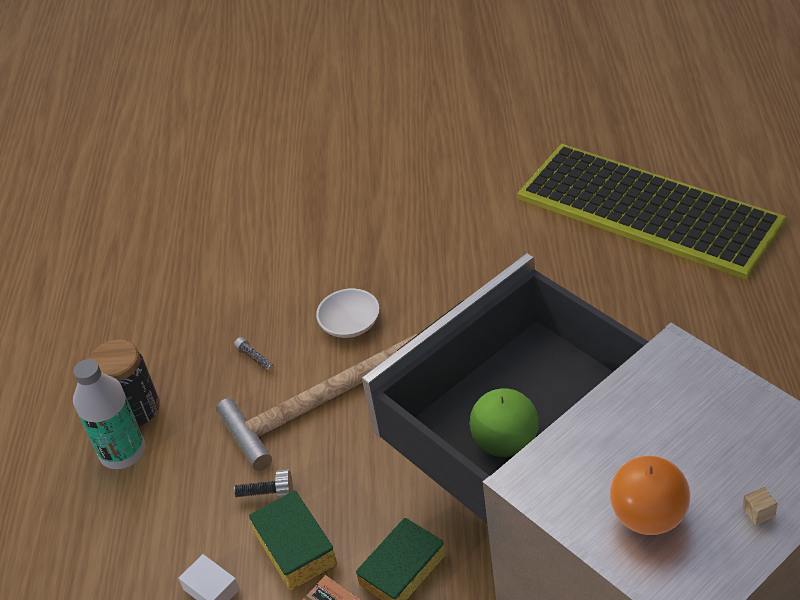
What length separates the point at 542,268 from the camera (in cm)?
174.1

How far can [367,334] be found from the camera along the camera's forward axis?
169.2cm

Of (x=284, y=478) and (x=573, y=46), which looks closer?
(x=284, y=478)

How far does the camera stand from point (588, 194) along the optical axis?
5.946 feet

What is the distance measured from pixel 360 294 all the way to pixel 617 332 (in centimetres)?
44.8

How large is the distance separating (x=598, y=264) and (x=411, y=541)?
52.2cm

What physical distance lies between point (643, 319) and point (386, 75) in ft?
2.285

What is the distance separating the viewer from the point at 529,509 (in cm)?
119.4

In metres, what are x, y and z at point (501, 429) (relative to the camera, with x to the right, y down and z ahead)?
(0.108, 0.137, 1.326)

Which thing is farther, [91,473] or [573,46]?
[573,46]

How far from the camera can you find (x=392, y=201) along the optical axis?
1877mm

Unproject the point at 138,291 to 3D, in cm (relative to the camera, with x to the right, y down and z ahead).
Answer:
(-37.7, -1.2, 180.4)

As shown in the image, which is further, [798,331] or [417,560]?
[798,331]

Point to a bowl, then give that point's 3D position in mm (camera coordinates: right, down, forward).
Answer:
[348,313], at (-71, 19, 1718)

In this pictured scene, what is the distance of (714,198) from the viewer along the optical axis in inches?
69.91

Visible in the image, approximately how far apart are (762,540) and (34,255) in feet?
3.898

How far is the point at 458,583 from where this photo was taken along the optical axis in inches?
55.40

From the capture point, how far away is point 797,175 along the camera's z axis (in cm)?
181.4
